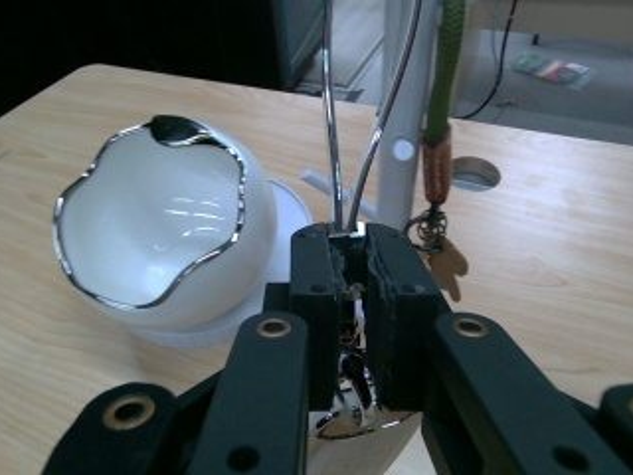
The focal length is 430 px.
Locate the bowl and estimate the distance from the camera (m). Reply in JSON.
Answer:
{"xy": [155, 232], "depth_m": 0.311}

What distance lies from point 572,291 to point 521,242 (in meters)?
0.05

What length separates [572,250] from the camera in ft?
1.05

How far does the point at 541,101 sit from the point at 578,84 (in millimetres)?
222

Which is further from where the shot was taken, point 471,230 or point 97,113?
point 97,113

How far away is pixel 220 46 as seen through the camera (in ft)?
5.16

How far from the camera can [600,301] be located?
11.38 inches

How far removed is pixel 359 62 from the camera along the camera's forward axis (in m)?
1.95

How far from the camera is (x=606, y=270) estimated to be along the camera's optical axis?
30.6 cm

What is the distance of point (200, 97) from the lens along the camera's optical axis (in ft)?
1.70

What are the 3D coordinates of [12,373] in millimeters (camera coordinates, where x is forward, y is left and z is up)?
(284, 203, -91)

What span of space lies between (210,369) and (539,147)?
1.148 feet

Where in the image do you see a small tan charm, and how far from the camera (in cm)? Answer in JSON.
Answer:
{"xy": [444, 266], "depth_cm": 24.6}

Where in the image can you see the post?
(402,97)

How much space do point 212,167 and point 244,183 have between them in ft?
0.21

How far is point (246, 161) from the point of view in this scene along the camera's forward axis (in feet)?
0.82

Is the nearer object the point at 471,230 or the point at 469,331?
the point at 469,331

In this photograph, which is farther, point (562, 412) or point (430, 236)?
point (430, 236)

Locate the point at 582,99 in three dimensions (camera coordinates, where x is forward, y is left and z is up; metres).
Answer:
(1.659, -1.027, 0.531)

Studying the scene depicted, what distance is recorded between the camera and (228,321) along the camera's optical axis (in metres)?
0.28
